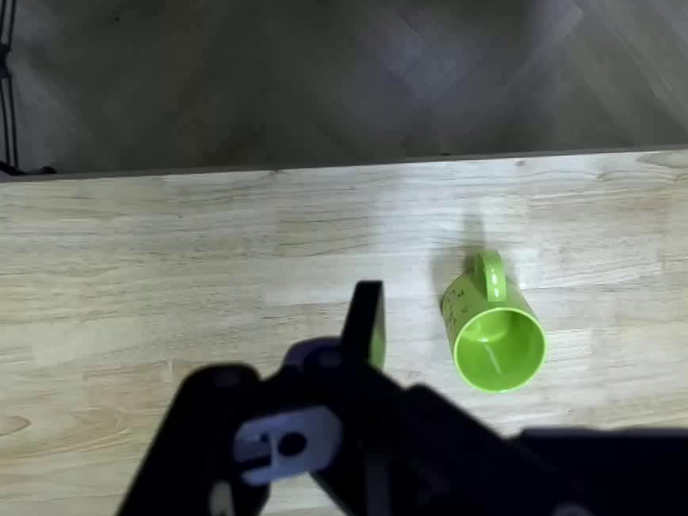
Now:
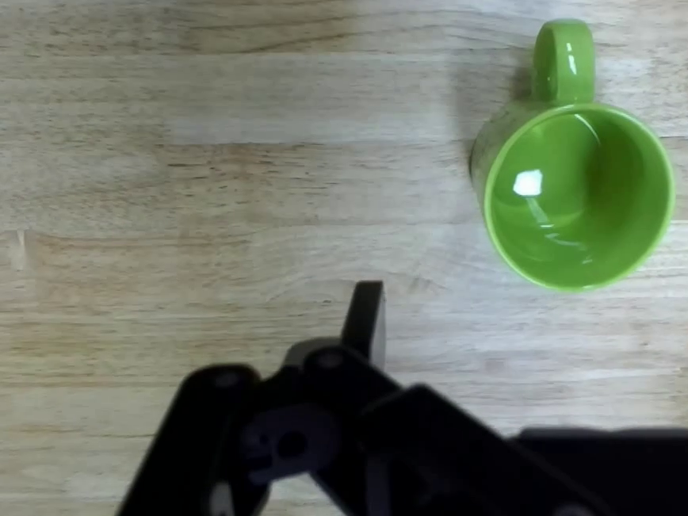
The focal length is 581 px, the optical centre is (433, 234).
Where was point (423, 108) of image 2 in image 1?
[414, 280]
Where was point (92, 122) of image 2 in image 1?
[217, 297]
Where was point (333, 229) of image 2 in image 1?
hidden
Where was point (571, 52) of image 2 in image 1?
[493, 272]
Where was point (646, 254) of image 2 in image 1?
[535, 373]
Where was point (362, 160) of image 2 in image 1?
hidden
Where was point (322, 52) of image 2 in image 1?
[354, 253]
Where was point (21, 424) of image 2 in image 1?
hidden
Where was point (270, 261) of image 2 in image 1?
hidden
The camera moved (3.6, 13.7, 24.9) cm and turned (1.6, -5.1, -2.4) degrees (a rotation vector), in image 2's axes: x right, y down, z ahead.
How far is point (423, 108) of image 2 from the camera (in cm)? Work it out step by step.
In image 1: (414, 280)
Lens distortion: small
Without the rotation = (414, 280) rotated by (-1.6, 5.1, 2.4) degrees = (464, 297)
Disparity in y = 297 - 108 = 189 px
Pixels from centre = 297 - 234 = 63 px
Depth = (focal length * move down - pixels from centre * move ahead) / disparity = (581 * 13.7 - 63 * 24.9) / 189 = (7959.7 - 1568.7) / 189 = 6391 / 189 = 33.8 cm
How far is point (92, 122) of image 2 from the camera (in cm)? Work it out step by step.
In image 1: (217, 297)
Lens distortion: small
Without the rotation = (217, 297) rotated by (-1.6, 5.1, 2.4) degrees = (271, 304)
Disparity in y = 304 - 122 = 182 px
Pixels from centre = 304 - 234 = 70 px
Depth = (focal length * move down - pixels from centre * move ahead) / disparity = (581 * 13.7 - 70 * 24.9) / 182 = (7959.7 - 1743) / 182 = 6216.7 / 182 = 34.2 cm
